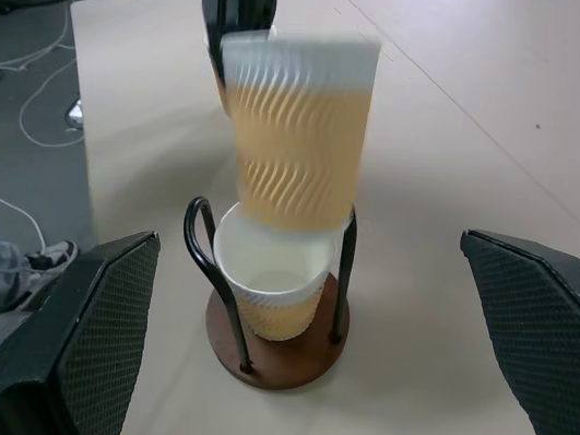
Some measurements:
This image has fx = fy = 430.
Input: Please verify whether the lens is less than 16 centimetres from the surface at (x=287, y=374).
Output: No.
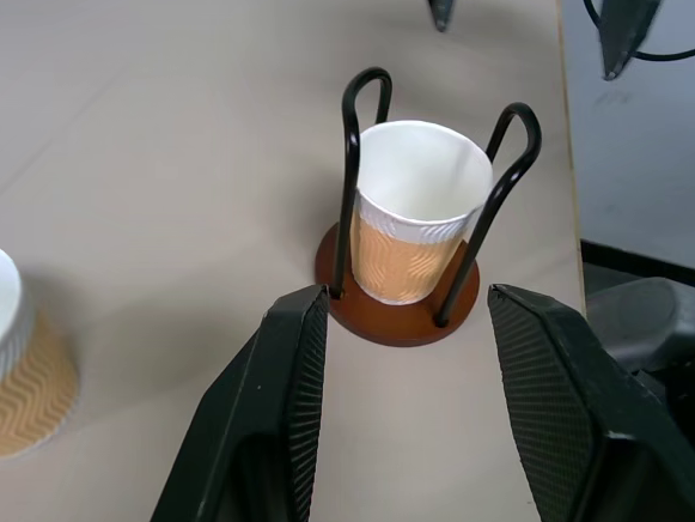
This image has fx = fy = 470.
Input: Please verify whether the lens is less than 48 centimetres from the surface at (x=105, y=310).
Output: Yes.
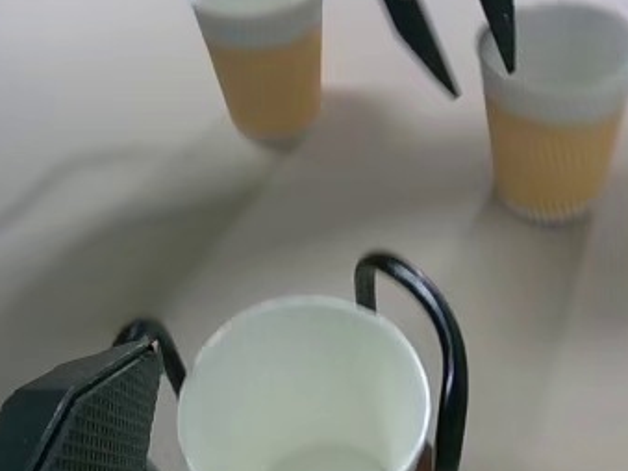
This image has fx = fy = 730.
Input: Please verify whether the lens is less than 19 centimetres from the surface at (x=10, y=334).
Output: No.
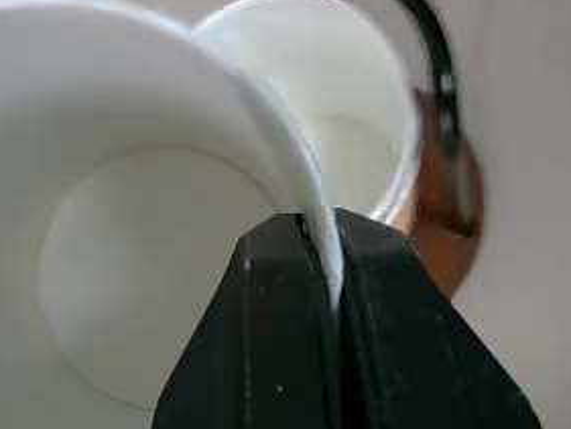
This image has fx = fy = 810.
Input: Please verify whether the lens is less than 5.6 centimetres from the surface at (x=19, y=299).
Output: No.
